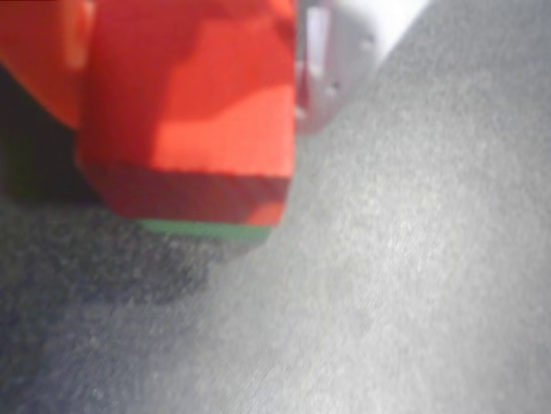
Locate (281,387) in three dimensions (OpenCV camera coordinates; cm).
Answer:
(-0.3, 3.7, 11.3)

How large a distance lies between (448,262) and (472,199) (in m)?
0.016

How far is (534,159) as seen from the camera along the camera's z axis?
0.433ft

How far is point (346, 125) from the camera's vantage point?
128 millimetres

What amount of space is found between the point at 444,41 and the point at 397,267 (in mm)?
58

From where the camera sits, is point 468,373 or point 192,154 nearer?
point 192,154

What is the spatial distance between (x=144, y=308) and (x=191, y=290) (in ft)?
0.033

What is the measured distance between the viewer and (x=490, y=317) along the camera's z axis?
12.2 cm

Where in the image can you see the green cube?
(203, 229)

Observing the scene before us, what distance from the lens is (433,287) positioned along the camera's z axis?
0.123 meters

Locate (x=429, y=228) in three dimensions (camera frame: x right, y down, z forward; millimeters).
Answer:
(30, 5, 126)

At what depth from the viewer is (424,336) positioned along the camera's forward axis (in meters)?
0.120

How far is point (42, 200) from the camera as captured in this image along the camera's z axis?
0.113 m

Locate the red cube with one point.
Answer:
[194, 111]

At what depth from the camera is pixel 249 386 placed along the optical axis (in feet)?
0.369

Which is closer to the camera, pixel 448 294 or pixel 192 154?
pixel 192 154

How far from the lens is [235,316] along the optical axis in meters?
0.115

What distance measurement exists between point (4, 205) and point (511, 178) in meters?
0.112
